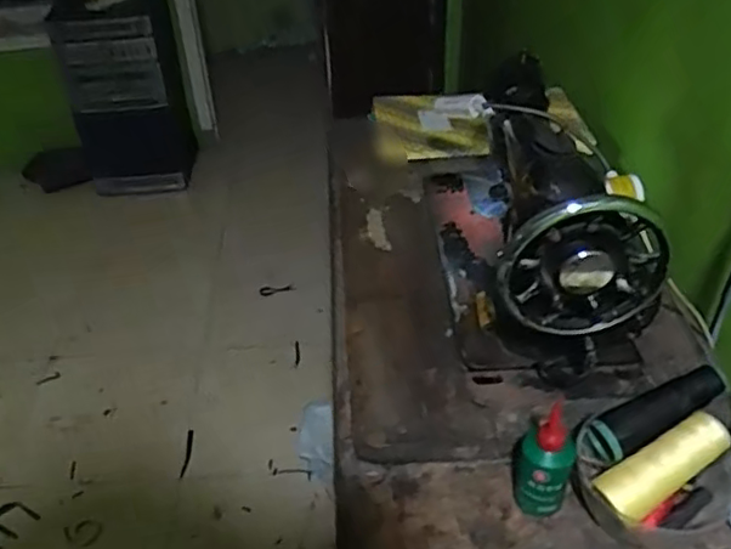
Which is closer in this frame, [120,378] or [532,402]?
[532,402]

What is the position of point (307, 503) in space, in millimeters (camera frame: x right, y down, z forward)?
(-118, 469, 1462)

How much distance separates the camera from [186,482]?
150.3 cm

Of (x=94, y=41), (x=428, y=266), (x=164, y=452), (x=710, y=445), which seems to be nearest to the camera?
(x=710, y=445)

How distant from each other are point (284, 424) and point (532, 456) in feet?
3.477

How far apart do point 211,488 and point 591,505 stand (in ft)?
3.542

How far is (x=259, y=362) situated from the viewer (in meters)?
1.737

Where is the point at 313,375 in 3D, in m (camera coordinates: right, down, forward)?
(-0.118, 0.232, 1.641)

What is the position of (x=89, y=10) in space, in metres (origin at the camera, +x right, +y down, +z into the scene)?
(-0.814, -0.778, 2.107)

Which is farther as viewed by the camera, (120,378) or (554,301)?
(120,378)

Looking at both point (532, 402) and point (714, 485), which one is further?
point (532, 402)

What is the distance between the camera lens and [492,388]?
0.707 meters

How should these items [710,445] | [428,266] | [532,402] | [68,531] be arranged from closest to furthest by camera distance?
[710,445] → [532,402] → [428,266] → [68,531]

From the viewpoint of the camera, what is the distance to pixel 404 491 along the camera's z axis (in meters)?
0.641

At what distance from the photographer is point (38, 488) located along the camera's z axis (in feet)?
4.800

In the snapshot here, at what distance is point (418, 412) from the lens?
66.7cm

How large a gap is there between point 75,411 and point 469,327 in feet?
4.058

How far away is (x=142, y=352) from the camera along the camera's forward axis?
1758 mm

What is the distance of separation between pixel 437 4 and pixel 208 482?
57.46 inches

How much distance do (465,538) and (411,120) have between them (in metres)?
0.675

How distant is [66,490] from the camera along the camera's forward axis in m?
1.465

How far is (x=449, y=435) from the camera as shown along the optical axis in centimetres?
66.6

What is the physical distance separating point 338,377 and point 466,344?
5.37 inches
